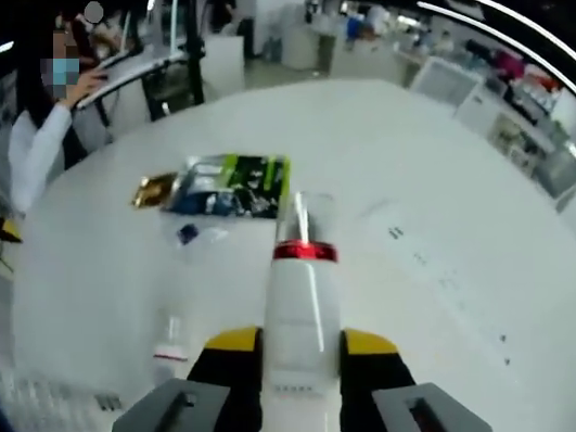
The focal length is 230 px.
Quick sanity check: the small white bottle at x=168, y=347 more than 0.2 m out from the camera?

nope

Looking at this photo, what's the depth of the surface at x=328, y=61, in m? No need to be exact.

2.73 m

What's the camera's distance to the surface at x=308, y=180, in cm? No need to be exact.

30 cm

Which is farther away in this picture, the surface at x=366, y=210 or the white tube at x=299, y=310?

the surface at x=366, y=210

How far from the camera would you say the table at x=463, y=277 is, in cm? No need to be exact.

21 cm

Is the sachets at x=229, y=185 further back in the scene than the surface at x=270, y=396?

yep

